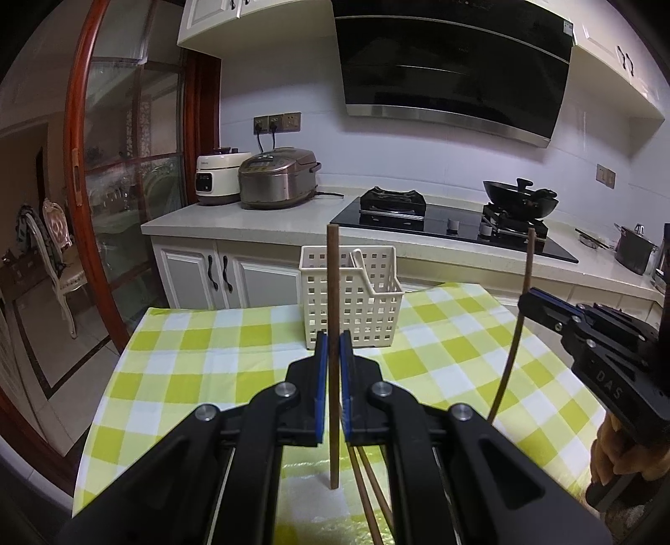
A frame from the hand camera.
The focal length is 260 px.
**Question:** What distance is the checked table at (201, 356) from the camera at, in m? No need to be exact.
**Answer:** About 0.37m from the camera.

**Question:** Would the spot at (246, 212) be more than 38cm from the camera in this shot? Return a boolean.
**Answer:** True

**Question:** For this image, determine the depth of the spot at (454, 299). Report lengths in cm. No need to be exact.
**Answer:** Maybe 55cm.

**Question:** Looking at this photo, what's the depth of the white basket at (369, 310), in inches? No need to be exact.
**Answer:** I'd say 15in.

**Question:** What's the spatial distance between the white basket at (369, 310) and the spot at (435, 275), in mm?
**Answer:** I'd say 329mm.

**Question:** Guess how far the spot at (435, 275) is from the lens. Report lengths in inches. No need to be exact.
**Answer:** The depth is 25in.

